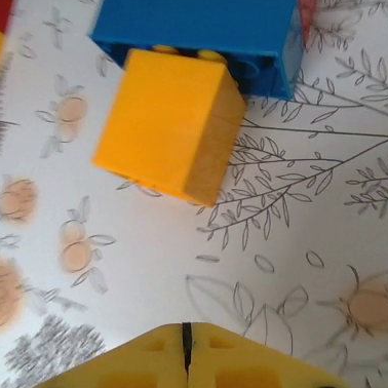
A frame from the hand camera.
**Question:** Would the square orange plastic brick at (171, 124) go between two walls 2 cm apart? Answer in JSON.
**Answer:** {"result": false}

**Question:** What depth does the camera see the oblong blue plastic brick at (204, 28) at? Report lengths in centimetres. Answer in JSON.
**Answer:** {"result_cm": 11.6}

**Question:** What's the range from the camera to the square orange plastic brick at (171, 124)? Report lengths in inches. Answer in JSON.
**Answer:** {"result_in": 4.5}

